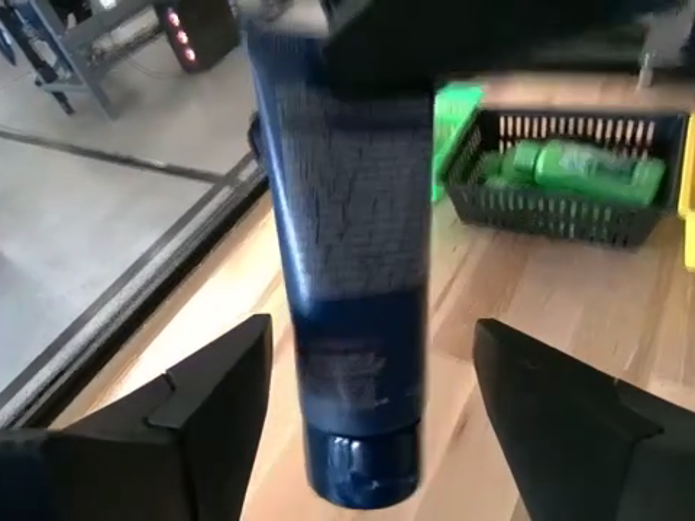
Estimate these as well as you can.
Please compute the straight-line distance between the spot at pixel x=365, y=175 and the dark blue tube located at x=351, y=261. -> Roughly 17 mm.
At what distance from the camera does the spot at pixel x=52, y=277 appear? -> Roughly 1980 mm.
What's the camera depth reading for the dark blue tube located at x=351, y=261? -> Roughly 94 mm.
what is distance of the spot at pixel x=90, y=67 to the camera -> Roughly 3033 mm.
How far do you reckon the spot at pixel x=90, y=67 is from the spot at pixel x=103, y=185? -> Roughly 1121 mm.
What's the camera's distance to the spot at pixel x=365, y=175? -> Roughly 92 mm.
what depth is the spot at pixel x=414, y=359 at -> Roughly 103 mm.
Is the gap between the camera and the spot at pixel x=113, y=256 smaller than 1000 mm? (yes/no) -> No.
